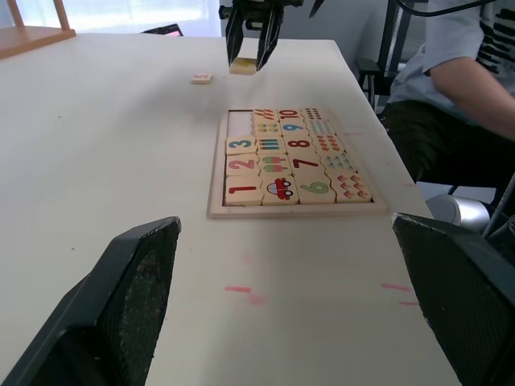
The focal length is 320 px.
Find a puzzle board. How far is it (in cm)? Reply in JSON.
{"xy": [285, 164], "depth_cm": 27.6}
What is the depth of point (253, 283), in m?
0.179
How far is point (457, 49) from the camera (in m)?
0.698
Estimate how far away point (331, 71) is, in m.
0.528
